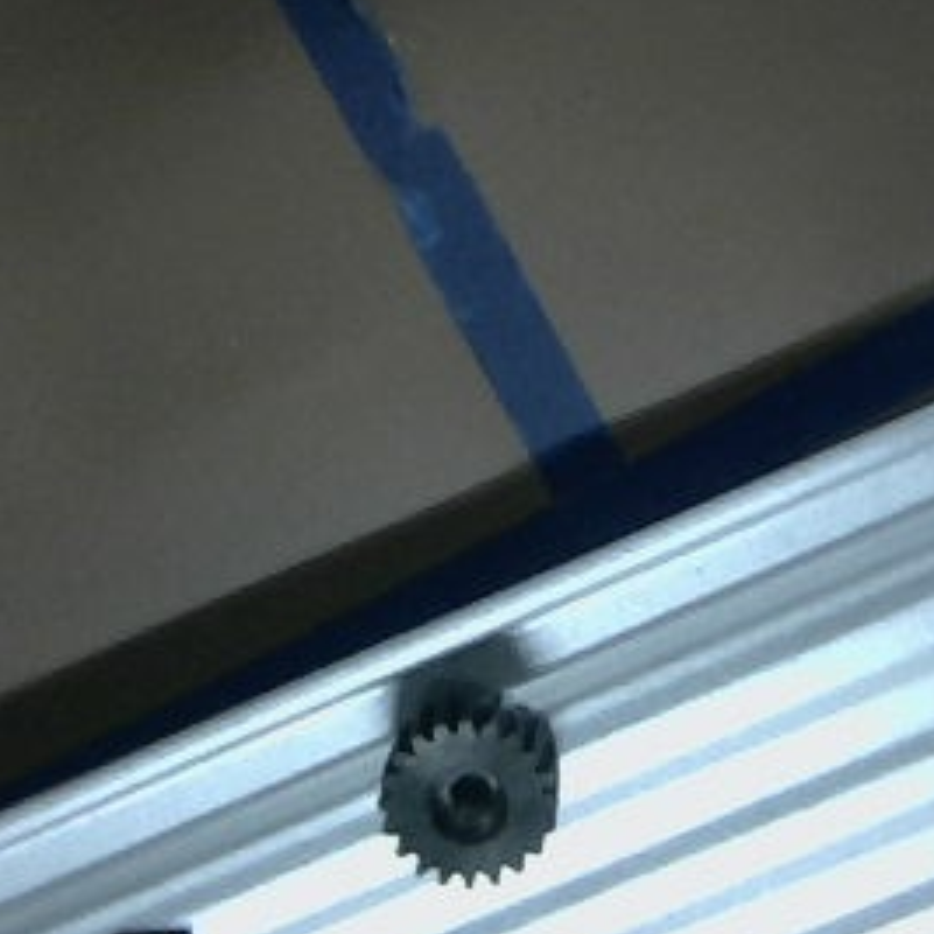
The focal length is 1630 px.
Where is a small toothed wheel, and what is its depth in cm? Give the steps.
Pixel: (467, 792)
Opposite edges: (470, 697), (470, 883)
Apparent size = 883 - 697 = 186 px
Physical size ≈ 2.2 cm
Depth = focal length * physical size / apparent size = 1630 * 2.2 / 186 = 19.3 cm
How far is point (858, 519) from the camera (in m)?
0.201
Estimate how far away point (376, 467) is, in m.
0.199
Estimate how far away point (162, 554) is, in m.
0.201
